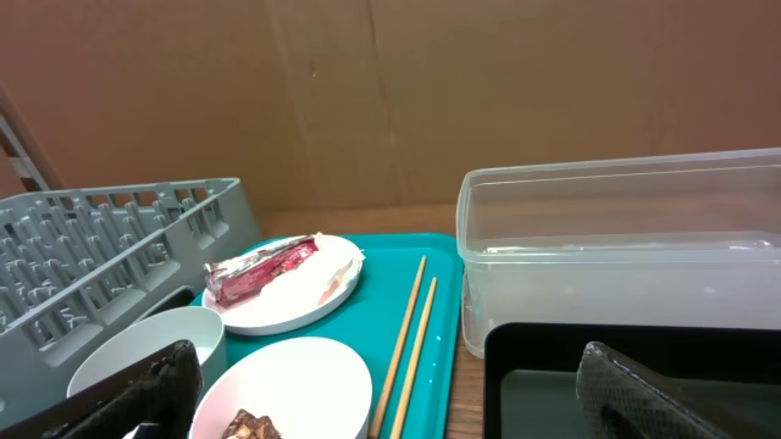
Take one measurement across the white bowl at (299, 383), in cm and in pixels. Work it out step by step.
Real size ≈ 11.4 cm
Edge pixels: (211, 388), (371, 388)
Size in pixels = 371 - 211 = 160 px
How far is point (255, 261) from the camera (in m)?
0.46
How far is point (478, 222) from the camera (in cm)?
45.2
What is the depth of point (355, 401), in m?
0.28
